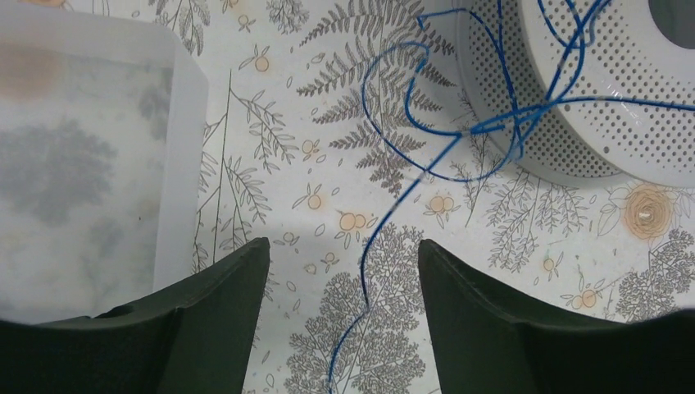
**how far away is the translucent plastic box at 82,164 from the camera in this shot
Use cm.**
The estimated depth of the translucent plastic box at 82,164 from the camera is 19.7 centimeters.

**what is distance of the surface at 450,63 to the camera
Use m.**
From the lens, the surface at 450,63 is about 0.230 meters away.

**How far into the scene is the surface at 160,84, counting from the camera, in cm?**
The camera sees the surface at 160,84 at a depth of 20.2 centimeters.

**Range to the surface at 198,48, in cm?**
The surface at 198,48 sits 20.5 centimeters from the camera.

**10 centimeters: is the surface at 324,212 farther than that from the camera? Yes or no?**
Yes

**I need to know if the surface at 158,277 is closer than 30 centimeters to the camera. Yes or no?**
Yes

